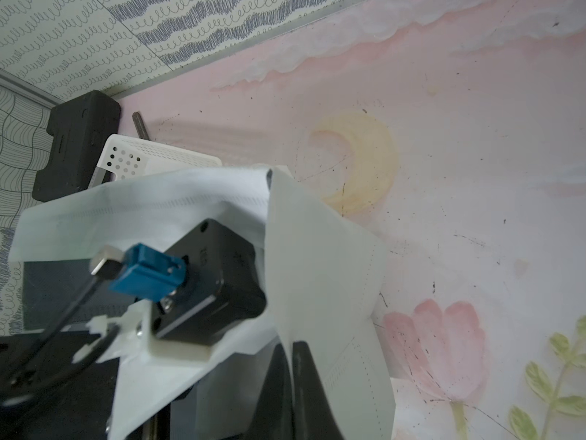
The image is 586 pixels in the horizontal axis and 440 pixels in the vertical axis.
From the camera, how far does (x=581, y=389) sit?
0.794ft

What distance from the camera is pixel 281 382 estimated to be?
7.3 cm

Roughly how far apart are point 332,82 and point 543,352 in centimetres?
41.0

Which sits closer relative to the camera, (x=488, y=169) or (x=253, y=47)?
(x=488, y=169)

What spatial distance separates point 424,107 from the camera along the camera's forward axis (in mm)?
341

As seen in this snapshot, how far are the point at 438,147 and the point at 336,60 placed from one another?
213 mm

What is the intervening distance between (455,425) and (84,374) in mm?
341

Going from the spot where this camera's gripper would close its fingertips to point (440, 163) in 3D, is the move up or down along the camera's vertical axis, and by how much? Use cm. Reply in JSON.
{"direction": "up", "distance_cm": 11.7}

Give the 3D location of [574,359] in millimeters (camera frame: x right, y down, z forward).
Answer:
(273, 126, 246)

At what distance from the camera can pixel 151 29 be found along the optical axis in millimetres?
484

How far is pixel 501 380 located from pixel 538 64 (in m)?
0.343

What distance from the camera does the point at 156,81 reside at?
592 millimetres

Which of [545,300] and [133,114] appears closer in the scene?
[545,300]

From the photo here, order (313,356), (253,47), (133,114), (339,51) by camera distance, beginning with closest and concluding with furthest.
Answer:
(313,356) < (339,51) < (253,47) < (133,114)

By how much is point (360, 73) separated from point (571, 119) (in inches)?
10.14

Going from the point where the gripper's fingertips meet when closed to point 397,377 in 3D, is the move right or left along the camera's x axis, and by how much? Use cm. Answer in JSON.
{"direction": "right", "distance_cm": 12.4}

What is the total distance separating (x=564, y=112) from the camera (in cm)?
28.3

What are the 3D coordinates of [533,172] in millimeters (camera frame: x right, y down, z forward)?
(273, -50, 284)

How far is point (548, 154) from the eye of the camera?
11.09 inches

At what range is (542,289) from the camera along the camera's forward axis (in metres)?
0.264

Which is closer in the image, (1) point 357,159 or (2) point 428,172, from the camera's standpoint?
(2) point 428,172

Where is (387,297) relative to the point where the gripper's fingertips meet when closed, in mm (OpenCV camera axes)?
(120, 43, 219)

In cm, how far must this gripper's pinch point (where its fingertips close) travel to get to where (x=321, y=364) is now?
2.7

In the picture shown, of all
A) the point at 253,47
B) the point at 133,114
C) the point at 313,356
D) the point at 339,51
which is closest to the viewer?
the point at 313,356

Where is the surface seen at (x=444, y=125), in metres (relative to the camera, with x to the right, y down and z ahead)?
(0.200, -0.116, 0.327)

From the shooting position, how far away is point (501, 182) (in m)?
0.293

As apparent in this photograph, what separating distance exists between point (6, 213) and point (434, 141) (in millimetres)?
929
